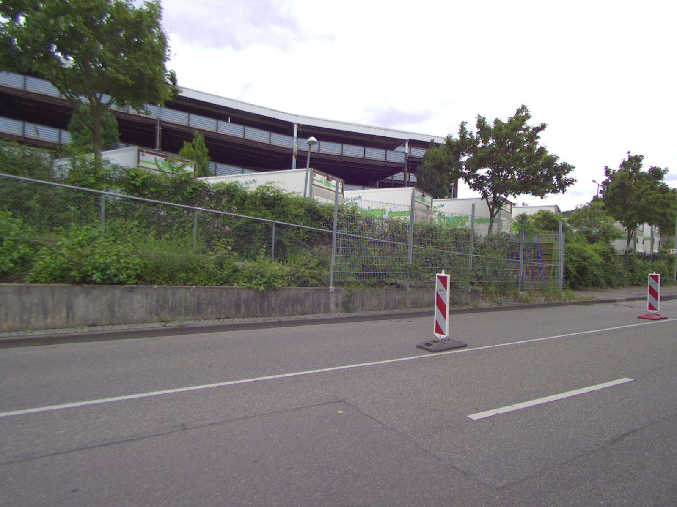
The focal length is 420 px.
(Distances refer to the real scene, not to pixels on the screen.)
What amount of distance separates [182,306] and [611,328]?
936 centimetres

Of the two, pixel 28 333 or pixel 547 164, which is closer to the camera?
pixel 28 333

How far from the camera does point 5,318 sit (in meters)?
7.39

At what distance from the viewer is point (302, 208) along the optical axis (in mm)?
13251

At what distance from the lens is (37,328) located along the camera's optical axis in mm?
7304

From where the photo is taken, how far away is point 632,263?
24.6 meters

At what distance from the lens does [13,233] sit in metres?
8.28

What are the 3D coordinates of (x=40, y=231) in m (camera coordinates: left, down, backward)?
(5.94, -0.42, -8.75)

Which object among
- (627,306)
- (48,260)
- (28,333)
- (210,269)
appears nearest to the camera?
(28,333)

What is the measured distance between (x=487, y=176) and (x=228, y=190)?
10.8 meters

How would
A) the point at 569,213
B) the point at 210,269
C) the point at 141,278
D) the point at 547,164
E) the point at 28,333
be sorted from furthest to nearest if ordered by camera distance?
the point at 569,213, the point at 547,164, the point at 210,269, the point at 141,278, the point at 28,333

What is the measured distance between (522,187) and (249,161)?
39.0m

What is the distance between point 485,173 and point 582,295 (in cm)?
688

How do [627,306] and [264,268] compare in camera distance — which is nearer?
[264,268]

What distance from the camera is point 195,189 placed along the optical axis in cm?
1245

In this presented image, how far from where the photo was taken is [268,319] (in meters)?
9.02

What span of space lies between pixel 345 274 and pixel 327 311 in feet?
4.11

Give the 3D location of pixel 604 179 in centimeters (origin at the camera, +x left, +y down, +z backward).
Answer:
(-1840, -495, -2779)

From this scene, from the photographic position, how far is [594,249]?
20109mm

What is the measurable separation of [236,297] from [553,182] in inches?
570

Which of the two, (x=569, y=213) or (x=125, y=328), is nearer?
(x=125, y=328)

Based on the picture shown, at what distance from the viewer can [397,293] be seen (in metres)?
11.6

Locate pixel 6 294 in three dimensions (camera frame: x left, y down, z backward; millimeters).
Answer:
(5563, 659, -7363)
